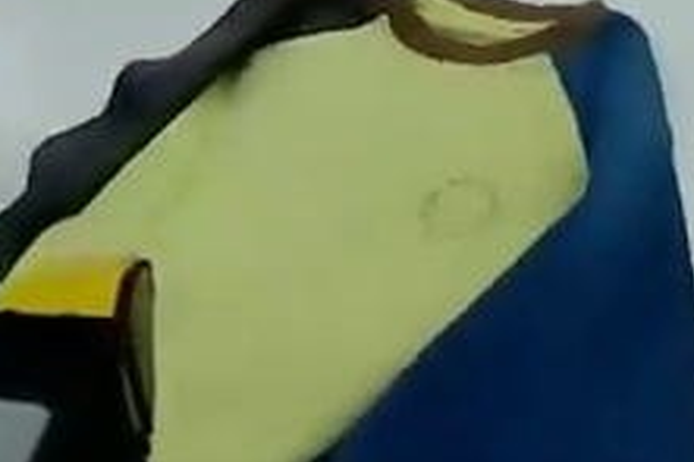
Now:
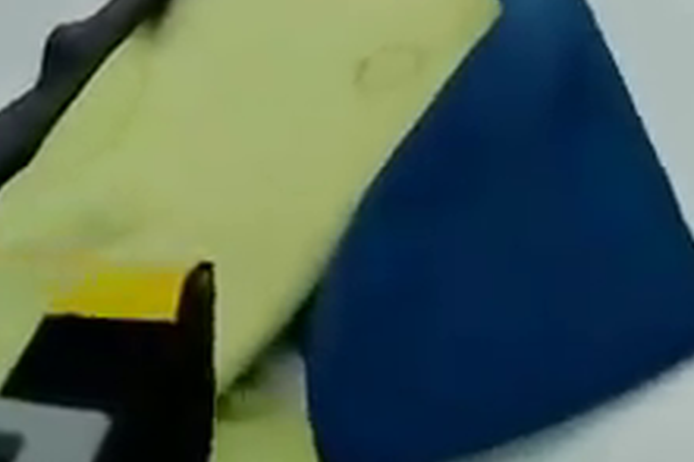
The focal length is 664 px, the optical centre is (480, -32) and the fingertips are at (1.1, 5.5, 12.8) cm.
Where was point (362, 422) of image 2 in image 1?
out of view
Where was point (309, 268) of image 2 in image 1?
[334, 417]
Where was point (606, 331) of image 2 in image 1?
out of view
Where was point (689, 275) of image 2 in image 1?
out of view
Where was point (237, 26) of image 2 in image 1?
[314, 108]
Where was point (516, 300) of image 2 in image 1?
out of view
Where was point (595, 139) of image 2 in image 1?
[653, 345]
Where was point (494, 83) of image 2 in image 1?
[565, 262]
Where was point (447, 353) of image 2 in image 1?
out of view
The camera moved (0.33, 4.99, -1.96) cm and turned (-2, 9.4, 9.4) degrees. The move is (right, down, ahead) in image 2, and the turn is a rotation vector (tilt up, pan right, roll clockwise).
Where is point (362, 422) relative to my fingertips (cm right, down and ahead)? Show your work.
Same point in image 1: out of view, so can't triangulate
Depth by eye ~ 13.8 cm
Right of the camera ~ -3.0 cm
Down from the camera ~ 11.5 cm
From the fingertips = (right, down, depth) - fingertips = (-3.0, 11.5, 13.8) - (1.1, 5.5, 12.8) = (-4.1, 6.0, 1.0) cm
If I closed now, would that point be between the fingertips? no
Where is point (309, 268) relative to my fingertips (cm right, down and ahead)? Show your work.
Same point in image 1: (334, 417)
Lens distortion: too large to triangulate
Depth by eye ~ 19.0 cm
Right of the camera ~ -5.4 cm
Down from the camera ~ 9.5 cm
From the fingertips = (right, down, depth) - fingertips = (-5.4, 9.5, 19.0) - (1.1, 5.5, 12.8) = (-6.5, 4.0, 6.2) cm
If I closed now, would that point be between the fingertips? no
